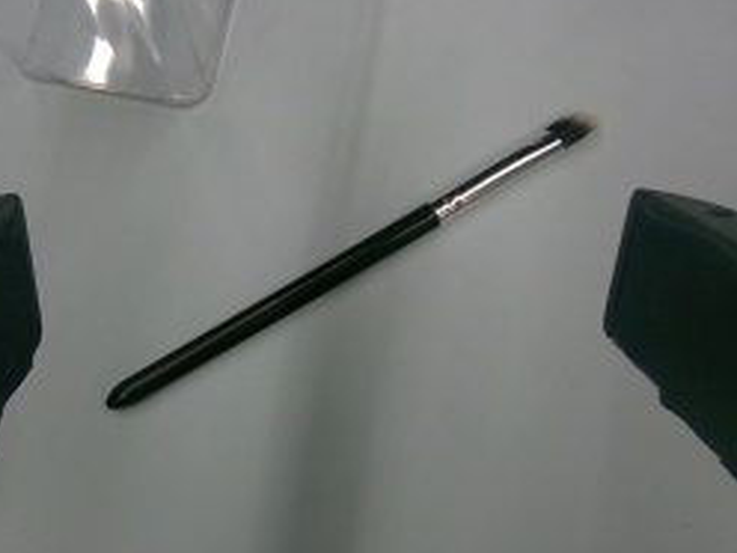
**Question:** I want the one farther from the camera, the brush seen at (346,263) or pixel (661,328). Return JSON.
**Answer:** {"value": "brush seen at (346,263)"}

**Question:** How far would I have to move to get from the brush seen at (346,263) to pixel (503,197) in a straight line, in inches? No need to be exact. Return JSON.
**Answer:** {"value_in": 2}

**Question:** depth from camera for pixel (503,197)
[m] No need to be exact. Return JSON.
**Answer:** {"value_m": 0.19}

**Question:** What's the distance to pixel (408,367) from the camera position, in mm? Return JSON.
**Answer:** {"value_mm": 182}

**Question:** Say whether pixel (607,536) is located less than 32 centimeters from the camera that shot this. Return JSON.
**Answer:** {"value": true}

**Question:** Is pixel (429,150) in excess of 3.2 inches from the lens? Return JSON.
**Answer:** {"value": true}

